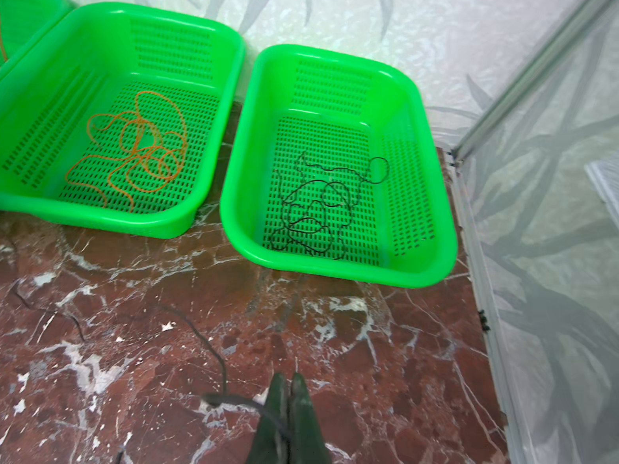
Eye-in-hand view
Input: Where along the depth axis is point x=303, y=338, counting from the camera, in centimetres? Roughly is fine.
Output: Approximately 32 centimetres
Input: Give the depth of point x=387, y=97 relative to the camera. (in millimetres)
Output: Approximately 479 millimetres
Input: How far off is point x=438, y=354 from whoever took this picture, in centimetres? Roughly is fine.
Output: Approximately 35 centimetres
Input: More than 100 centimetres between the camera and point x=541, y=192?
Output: Nope
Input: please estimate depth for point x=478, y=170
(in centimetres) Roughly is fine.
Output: Approximately 56 centimetres
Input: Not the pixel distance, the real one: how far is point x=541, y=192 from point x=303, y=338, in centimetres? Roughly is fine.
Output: Approximately 40 centimetres
